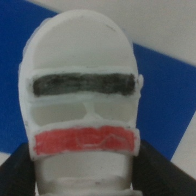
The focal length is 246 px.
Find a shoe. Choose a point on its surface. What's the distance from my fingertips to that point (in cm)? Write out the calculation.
Where the fingertips would meet: at (86, 158), depth: about 11.9 cm
Shoe: at (81, 103), depth: about 10.2 cm
Ahead = object depth - fingertip depth = 10.2 - 11.9 = -1.7 cm
Right of the fingertips: about -0.2 cm
Down from the fingertips: about -2.7 cm
Distance = sqrt(ahead^2 + right^2 + down^2) = sqrt((-1.7)^2 + (-0.2)^2 + (-2.7)^2) = 3.2 cm
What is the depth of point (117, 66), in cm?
10.7
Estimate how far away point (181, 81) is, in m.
0.168
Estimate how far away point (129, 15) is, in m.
0.154
